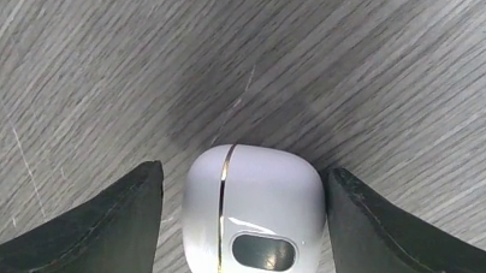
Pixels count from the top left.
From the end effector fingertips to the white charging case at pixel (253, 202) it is 1.5 cm.
